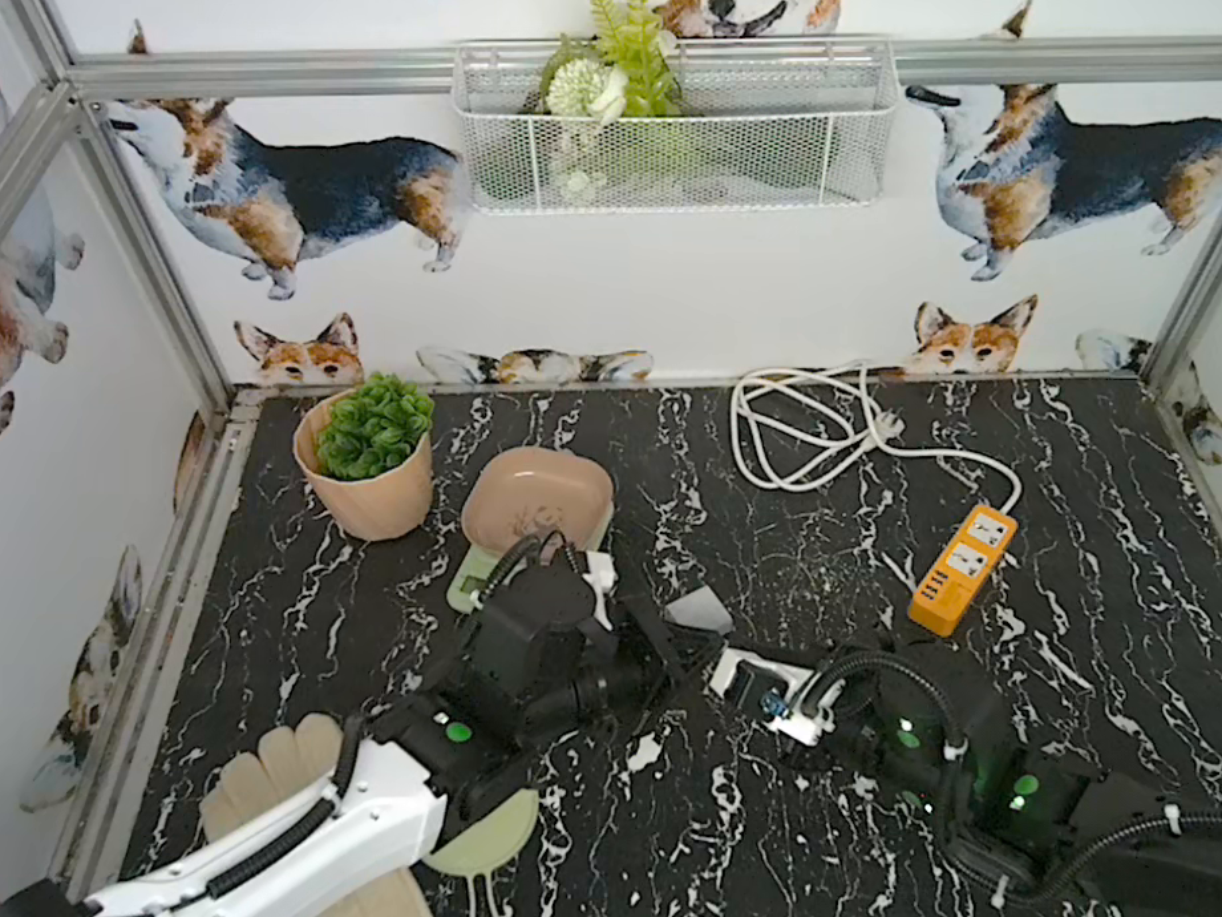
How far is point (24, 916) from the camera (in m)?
0.431
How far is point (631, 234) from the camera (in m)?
1.118
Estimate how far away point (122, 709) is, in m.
1.022
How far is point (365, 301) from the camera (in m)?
1.177
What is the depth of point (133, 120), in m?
0.992
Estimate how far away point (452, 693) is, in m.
0.645
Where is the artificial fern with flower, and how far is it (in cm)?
(614, 81), 83.2 cm
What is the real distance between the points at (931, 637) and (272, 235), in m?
0.831
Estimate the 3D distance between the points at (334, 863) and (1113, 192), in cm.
101.7
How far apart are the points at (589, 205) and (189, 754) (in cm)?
64.1
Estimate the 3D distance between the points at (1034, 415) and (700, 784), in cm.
62.4
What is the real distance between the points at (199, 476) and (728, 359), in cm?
67.0
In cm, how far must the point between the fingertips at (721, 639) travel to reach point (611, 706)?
12.9
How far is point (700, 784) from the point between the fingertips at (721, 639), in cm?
20.6
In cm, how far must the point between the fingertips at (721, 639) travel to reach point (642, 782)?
21.7
